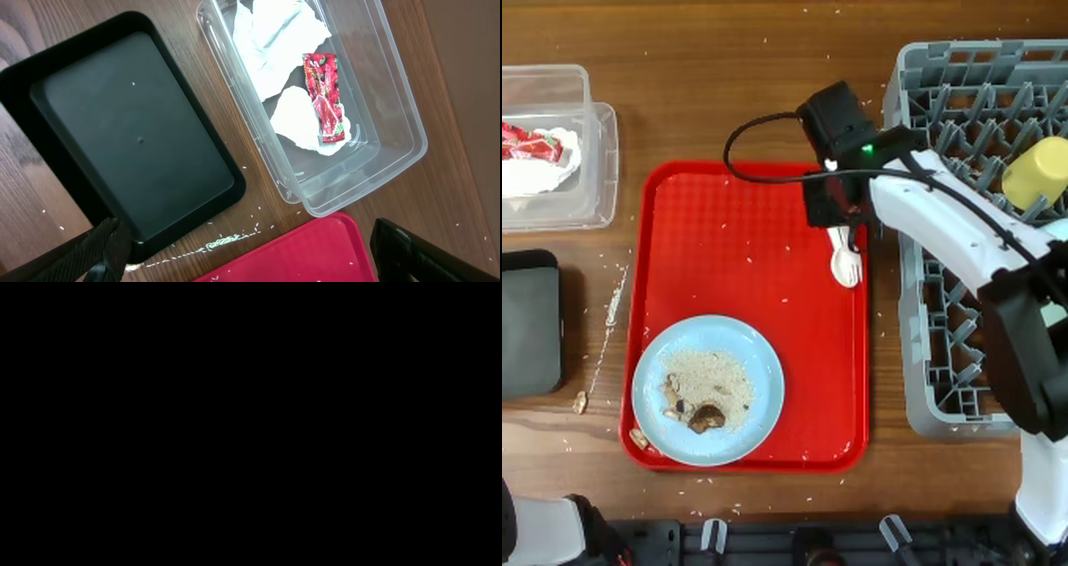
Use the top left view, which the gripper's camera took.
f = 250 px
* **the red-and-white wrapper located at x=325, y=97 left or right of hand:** right
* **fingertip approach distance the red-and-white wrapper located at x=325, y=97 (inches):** 12
